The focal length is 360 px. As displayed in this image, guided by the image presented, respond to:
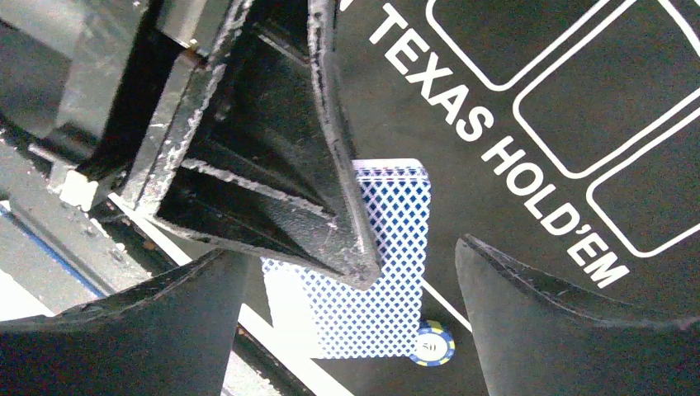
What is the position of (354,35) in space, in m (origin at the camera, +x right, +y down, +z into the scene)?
(0.001, -0.100, 0.217)

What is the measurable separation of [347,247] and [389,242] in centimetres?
1.6

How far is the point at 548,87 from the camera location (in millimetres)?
213

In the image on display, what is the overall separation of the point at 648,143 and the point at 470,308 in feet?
0.593

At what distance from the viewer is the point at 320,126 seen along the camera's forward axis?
104 mm

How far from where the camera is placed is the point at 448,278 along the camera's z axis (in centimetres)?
27.1

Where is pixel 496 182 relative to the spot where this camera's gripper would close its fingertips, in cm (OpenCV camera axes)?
(9.7, -2.8, 8.9)

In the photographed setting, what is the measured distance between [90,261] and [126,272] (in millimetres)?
34

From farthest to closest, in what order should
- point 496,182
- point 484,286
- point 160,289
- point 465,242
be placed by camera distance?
point 496,182 > point 465,242 > point 484,286 > point 160,289

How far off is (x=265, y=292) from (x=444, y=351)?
0.154 meters

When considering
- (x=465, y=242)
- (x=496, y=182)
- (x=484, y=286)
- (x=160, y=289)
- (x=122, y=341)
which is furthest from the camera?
(x=496, y=182)

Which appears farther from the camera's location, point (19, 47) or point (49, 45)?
point (19, 47)

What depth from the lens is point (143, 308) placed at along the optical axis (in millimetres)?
76

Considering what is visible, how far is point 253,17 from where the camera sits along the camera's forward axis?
8.4 centimetres

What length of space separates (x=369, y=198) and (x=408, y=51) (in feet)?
0.435

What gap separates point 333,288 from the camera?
0.137 meters

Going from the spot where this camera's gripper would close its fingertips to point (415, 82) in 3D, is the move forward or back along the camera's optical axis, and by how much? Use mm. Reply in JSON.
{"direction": "forward", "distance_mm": 73}

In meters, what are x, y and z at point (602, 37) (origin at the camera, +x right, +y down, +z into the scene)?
(0.141, -0.092, 0.200)

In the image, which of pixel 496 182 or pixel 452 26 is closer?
pixel 452 26

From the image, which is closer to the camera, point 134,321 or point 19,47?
point 134,321

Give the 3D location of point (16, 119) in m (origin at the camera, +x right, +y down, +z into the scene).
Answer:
(-0.259, -0.061, 0.271)

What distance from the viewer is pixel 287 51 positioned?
92mm

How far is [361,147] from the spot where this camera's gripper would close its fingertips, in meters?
0.107

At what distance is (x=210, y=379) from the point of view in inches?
4.26

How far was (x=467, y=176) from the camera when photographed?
24.0cm

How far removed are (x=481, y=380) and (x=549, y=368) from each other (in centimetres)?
26.4

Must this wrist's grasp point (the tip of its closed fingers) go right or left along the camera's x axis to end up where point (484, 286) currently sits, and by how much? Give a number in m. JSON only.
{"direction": "right", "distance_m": 0.043}
